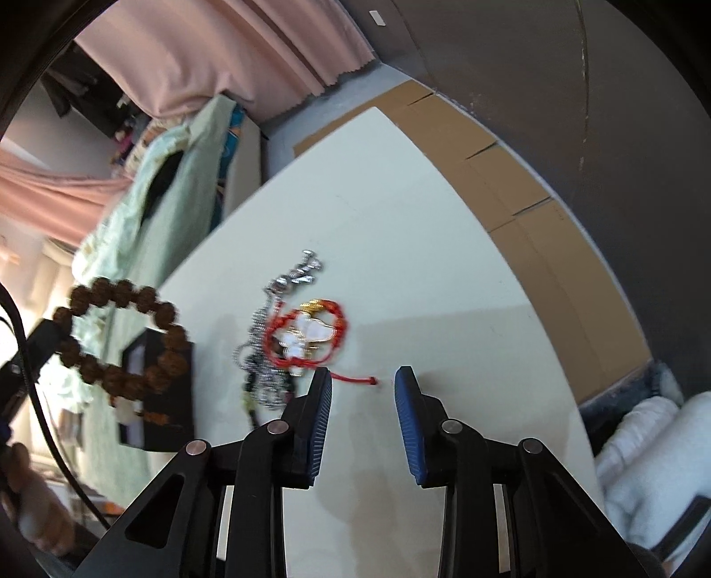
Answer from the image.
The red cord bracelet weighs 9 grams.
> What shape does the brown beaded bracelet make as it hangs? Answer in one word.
Round
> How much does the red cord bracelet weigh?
9 grams
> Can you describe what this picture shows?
A black gripper reaches over a white table holding a small pile of jewellery, while a brown beaded bracelet hangs from another black tool at the left.
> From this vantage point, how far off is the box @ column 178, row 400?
Maybe 8.1 inches.
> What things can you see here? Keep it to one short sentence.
I can see a white table, bracelets, silver chains, a black box, pink curtains, flattened cardboard and black gripper fingers.
